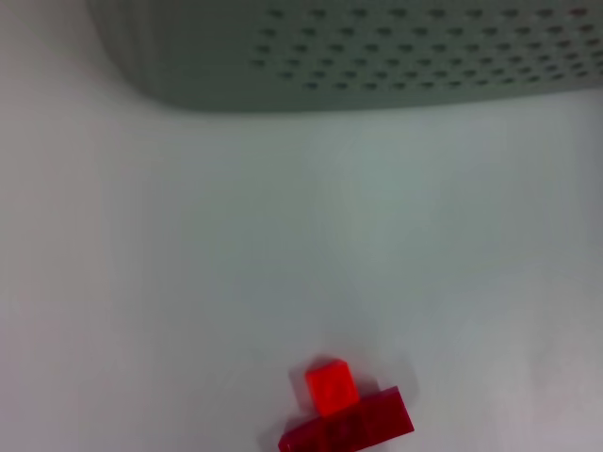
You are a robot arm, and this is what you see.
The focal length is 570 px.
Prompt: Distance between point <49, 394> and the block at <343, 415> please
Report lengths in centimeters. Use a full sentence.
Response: From point <49, 394> to the block at <343, 415> it is 10.3 cm.

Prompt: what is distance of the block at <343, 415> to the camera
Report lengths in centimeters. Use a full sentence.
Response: The z-distance from the camera to the block at <343, 415> is 21.0 cm.

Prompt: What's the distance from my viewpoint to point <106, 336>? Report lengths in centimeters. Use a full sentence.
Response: The range from the camera to point <106, 336> is 20.5 cm.

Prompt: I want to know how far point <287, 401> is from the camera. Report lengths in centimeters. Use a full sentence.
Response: Along the camera's viewing axis, point <287, 401> is 21.5 cm out.

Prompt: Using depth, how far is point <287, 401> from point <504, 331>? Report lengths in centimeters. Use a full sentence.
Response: The distance separating point <287, 401> and point <504, 331> is roughly 9.3 cm.

